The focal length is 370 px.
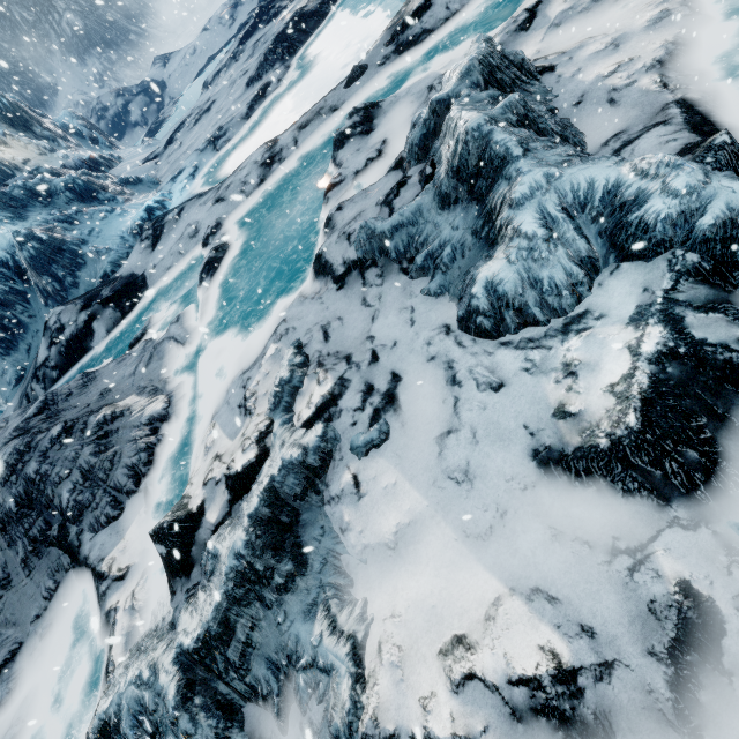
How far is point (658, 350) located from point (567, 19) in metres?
6.69

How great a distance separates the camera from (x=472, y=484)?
3311 millimetres

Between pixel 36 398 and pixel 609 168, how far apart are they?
17689mm

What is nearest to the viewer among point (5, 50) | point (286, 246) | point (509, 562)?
point (509, 562)

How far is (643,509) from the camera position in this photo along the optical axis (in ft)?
8.55

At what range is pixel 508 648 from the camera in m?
2.58

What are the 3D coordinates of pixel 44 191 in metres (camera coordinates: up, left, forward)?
(8.66, 15.78, 17.94)

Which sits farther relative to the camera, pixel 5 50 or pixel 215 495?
pixel 5 50

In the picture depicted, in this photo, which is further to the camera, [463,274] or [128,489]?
[128,489]

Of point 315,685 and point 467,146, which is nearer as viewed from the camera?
point 315,685

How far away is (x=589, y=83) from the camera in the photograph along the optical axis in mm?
4918

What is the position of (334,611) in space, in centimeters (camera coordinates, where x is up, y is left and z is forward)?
(-226, 33, 345)

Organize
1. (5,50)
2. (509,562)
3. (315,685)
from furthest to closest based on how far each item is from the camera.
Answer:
(5,50)
(315,685)
(509,562)

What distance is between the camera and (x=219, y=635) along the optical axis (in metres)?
3.66

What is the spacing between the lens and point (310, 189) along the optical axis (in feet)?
31.4

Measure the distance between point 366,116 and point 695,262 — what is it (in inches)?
311

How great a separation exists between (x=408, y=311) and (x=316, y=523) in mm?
2749

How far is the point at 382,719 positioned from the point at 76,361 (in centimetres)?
1459

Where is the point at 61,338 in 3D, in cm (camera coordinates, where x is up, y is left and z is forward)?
(107, 1078, 1295)

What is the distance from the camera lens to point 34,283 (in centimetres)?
1609

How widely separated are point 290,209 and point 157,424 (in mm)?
6103

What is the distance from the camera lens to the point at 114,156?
93.8 feet

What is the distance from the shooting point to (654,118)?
4.07 metres
